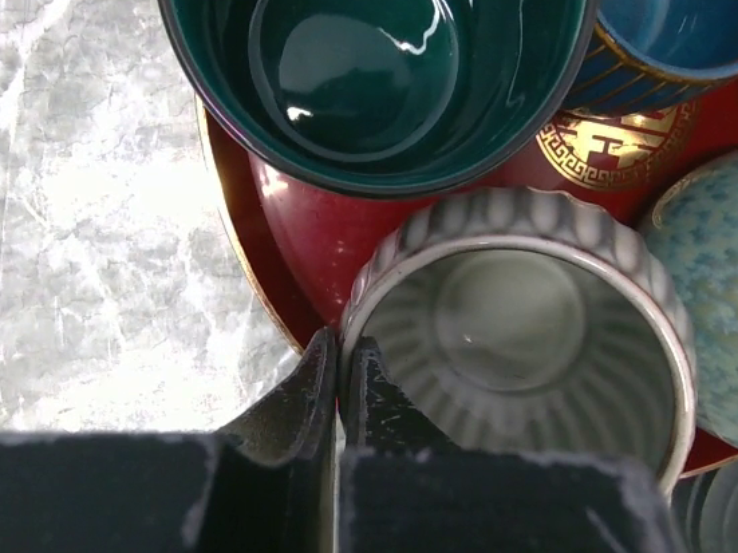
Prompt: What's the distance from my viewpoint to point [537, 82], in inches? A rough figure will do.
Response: 5 inches

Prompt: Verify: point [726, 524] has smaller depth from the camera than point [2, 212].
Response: nope

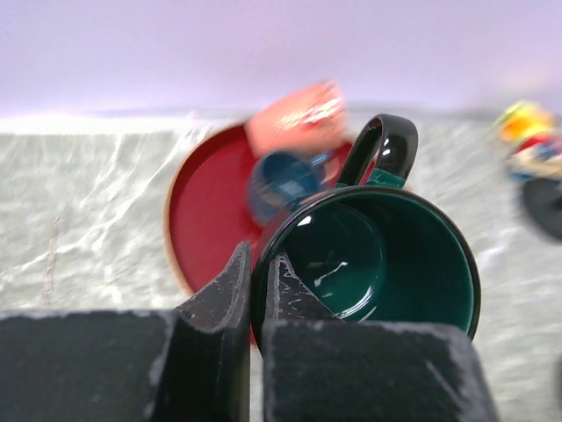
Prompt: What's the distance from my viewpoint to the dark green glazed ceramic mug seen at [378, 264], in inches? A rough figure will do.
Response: 7 inches

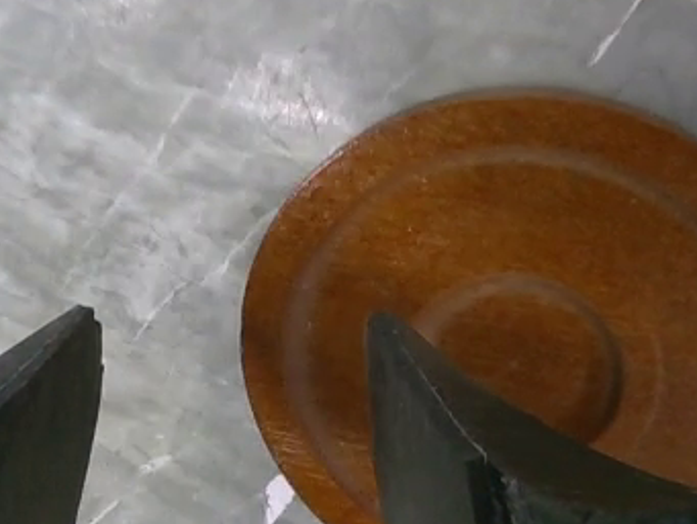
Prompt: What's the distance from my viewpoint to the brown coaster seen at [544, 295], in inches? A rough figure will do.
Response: 6 inches

